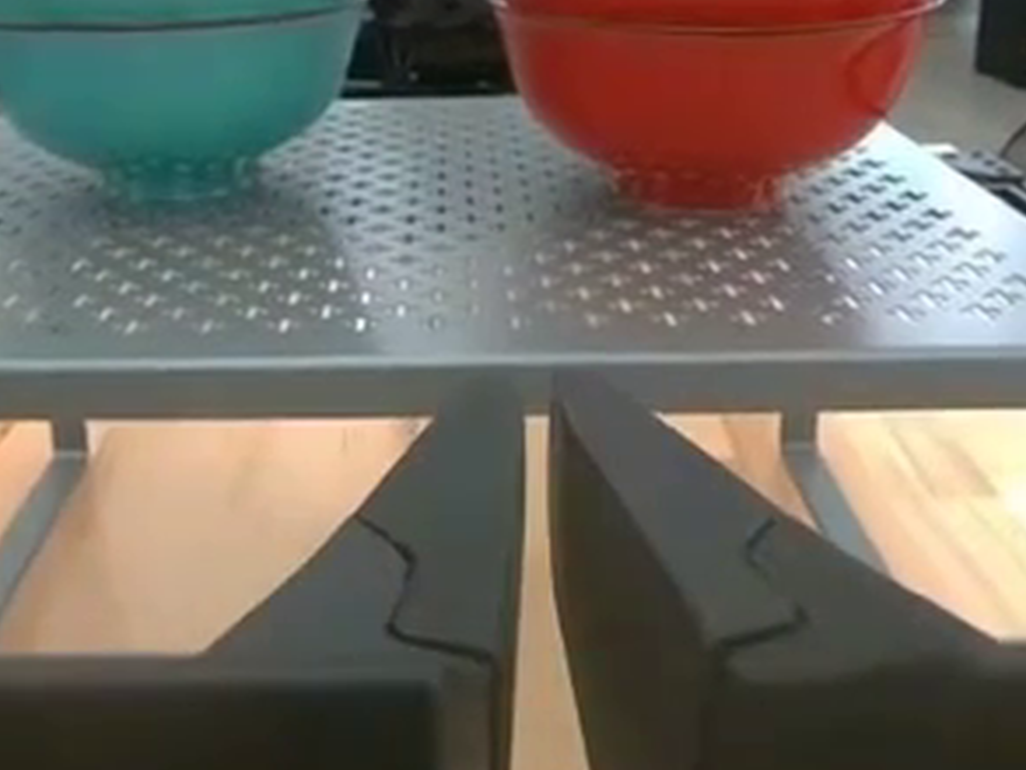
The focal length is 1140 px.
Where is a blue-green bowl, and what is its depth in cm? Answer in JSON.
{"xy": [162, 106], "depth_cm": 28.7}
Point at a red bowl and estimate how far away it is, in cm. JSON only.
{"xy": [705, 110], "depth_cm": 26.1}
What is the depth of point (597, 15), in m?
0.26
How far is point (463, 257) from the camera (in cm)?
27.4
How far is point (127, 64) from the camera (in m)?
0.28
